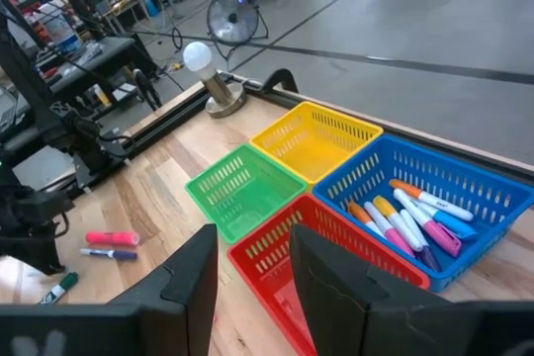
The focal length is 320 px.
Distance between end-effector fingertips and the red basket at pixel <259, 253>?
~25.7 cm
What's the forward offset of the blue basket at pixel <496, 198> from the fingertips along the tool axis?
~16.4 cm
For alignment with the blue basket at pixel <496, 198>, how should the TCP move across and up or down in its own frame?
23.3 cm right / 5.9 cm down
